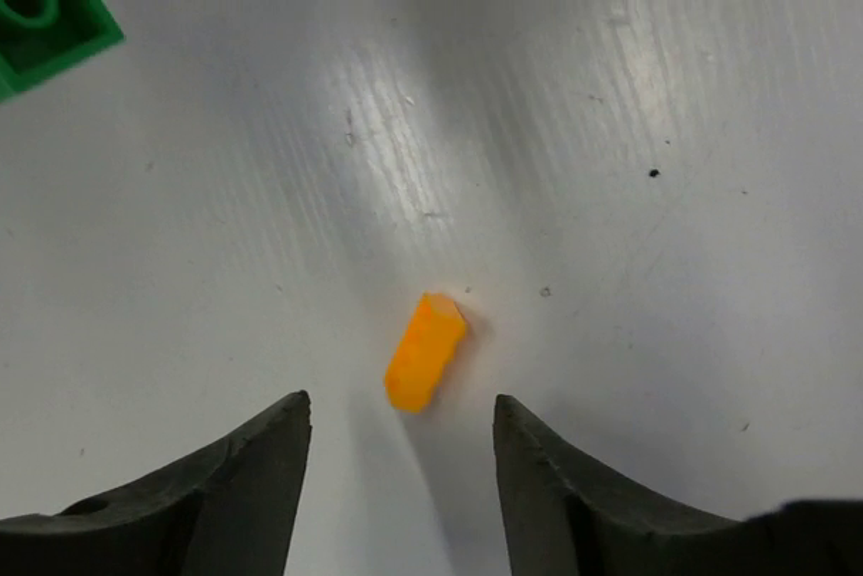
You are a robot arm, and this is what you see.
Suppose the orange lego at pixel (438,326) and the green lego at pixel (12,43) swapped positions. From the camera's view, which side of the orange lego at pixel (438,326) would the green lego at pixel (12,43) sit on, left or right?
right

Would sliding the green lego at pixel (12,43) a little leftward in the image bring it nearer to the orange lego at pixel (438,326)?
no

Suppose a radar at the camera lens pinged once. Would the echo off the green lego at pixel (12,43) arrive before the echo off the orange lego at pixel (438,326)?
yes

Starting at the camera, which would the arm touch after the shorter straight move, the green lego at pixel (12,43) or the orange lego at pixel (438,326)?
the green lego

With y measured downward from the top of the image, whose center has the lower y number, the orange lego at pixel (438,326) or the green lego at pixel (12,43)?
the green lego

